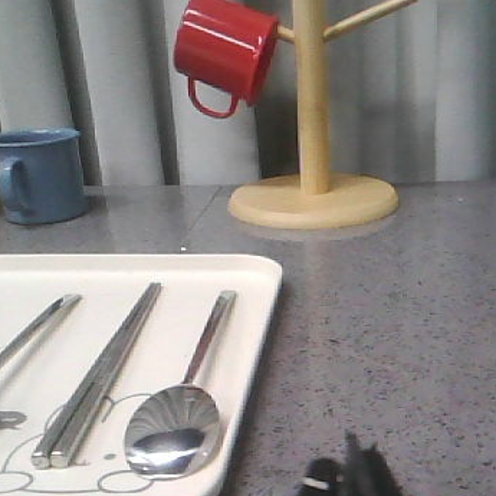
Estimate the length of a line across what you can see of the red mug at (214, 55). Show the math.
Actual size ≈ 7.3 cm
Edges: (176, 43), (266, 73)
Size in the image = √((266 - 176)² + (73 - 43)²) = 95 px
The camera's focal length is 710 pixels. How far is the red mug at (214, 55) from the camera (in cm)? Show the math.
Distance = focal length × actual size / size in the image = 710 × 7.3 / 95 = 54.6 cm
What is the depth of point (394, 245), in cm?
51.9
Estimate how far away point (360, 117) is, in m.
0.690
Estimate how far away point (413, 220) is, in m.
0.575
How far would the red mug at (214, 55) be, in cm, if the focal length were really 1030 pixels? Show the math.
Distance = focal length × actual size / size in the image = 1030 × 7.3 / 95 = 79.1 cm
